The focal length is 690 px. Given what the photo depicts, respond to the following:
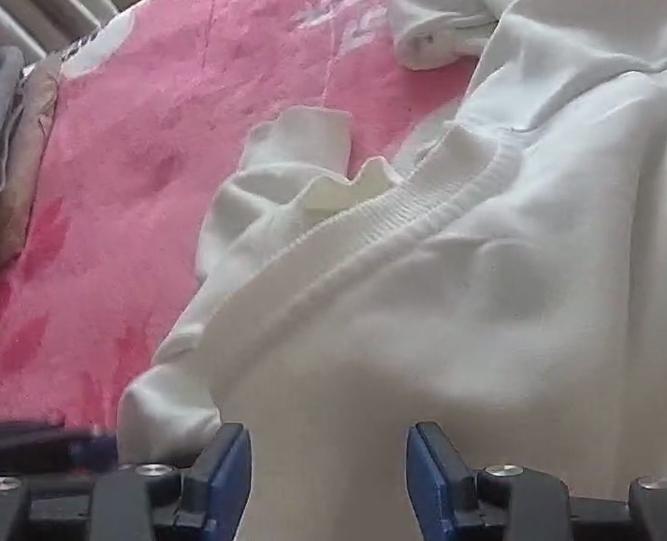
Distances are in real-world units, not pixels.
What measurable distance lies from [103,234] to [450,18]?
28.4cm

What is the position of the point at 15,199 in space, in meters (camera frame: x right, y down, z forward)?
(-0.271, -0.061, 0.556)

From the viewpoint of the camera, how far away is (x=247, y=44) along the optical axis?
539 millimetres

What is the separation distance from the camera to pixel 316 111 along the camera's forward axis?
0.43 metres

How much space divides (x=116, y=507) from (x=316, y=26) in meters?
0.47

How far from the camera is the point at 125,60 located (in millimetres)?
634

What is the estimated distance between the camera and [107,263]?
0.47 metres

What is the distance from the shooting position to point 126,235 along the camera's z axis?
47.5 centimetres

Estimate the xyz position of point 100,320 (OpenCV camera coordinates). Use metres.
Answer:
(-0.150, 0.032, 0.435)

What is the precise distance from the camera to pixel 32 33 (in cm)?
149.3

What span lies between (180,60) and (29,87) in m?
0.19

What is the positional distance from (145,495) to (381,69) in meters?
0.39

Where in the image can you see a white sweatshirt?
(543, 213)

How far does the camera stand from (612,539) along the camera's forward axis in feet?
0.27

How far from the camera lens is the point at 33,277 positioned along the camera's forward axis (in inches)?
20.06
